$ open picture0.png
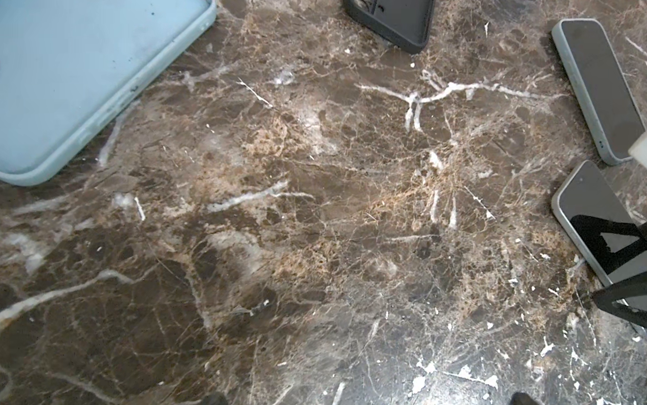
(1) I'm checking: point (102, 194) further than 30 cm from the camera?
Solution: No.
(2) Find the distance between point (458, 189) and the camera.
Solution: 23.2 cm.
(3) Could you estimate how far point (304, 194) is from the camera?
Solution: 20.4 cm.
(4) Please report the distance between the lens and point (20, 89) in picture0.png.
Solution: 18.5 cm.
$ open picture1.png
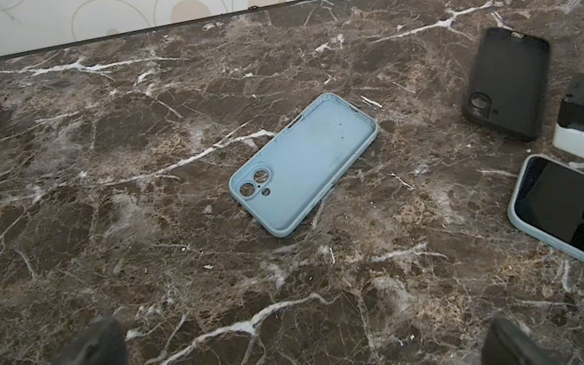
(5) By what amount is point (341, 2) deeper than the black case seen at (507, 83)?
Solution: 9.5 cm.
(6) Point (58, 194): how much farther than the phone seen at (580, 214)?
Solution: 6.0 cm.
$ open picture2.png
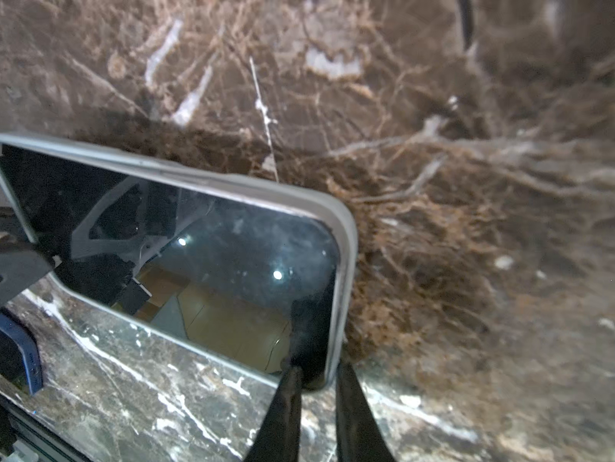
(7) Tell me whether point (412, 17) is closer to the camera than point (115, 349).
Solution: Yes.
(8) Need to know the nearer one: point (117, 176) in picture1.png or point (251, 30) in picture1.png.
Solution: Point (117, 176) in picture1.png.
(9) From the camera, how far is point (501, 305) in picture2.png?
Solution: 7.1 cm.
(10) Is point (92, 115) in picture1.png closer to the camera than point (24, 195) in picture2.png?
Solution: No.
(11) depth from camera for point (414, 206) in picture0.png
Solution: 21.9 cm.
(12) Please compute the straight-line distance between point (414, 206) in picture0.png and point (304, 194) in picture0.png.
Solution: 7.8 cm.
